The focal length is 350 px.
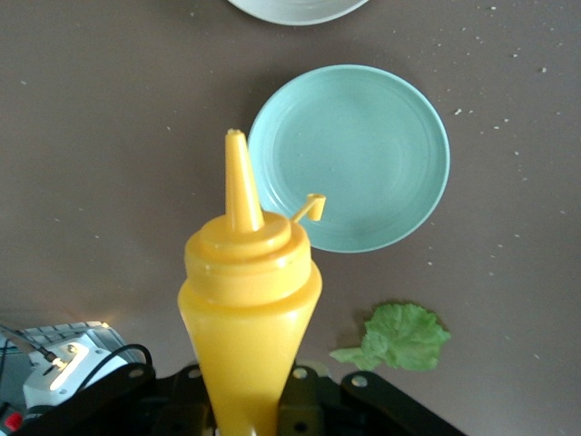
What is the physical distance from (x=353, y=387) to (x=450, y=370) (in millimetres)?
489

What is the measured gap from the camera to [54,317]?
62.7 cm

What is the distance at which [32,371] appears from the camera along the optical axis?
0.707 m

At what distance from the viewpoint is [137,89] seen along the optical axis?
36.9 cm

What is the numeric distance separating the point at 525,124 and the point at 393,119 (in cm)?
11.9

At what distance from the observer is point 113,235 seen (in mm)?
491

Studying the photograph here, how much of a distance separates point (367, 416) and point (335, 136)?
28.9 centimetres

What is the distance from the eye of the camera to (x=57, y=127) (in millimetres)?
412

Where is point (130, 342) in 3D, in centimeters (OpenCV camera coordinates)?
(-29.2, 22.1, 62.6)

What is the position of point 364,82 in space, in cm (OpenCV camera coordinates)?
(6.3, -12.1, 30.8)

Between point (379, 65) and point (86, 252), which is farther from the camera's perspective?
point (86, 252)

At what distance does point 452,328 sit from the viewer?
46.8 centimetres

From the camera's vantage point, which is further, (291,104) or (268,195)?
(268,195)

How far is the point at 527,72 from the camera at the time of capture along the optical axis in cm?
29.6

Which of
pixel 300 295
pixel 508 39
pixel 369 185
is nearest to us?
pixel 300 295

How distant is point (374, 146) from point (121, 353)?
588mm

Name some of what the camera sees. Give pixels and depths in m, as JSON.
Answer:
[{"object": "lettuce leaf", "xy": [404, 339], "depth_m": 0.480}, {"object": "mint green plate", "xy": [363, 154], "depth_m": 0.357}, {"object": "yellow squeeze bottle", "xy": [247, 310], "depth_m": 0.095}]

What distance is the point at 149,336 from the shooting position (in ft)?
1.986
